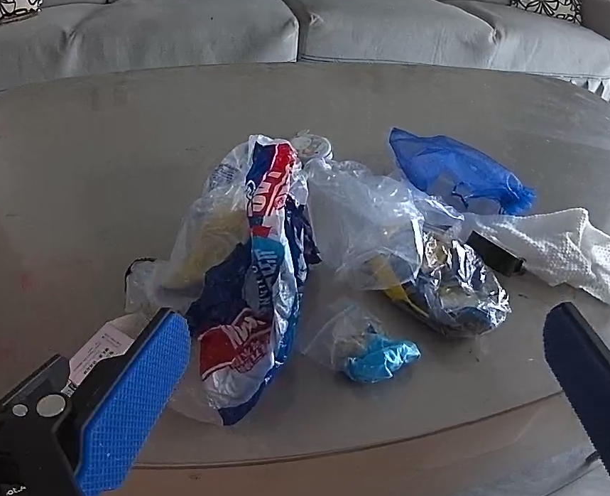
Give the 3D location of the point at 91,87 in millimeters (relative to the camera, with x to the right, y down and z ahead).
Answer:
(-371, -254, 639)

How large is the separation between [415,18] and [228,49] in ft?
2.088

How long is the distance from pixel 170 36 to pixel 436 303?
1196mm

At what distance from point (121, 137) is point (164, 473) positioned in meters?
0.416

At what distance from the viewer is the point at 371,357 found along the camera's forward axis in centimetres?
25.9

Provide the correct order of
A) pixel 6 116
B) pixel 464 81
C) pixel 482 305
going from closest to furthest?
pixel 482 305, pixel 6 116, pixel 464 81

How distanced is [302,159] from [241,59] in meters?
0.936

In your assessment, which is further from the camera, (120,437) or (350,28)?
(350,28)

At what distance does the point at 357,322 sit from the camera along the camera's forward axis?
29.0 centimetres

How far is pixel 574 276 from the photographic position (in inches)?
12.85

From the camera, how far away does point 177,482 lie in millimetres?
231

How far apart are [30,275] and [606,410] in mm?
390

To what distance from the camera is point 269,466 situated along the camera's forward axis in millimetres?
230

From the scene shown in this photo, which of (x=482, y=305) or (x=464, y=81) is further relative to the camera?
(x=464, y=81)

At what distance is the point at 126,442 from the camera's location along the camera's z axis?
0.085 metres

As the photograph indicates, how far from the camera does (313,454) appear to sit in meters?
0.232

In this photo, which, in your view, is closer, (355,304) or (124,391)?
(124,391)

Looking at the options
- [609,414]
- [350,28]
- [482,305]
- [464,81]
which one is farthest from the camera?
[350,28]

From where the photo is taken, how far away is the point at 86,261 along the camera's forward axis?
13.41 inches

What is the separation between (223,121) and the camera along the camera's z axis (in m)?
0.542

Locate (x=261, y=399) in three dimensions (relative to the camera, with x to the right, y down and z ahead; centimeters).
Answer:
(-2.8, 9.3, 25.8)

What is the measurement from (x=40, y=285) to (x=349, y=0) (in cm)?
141.8

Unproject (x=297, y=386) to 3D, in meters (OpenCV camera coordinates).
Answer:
(-0.007, 0.087, 0.267)
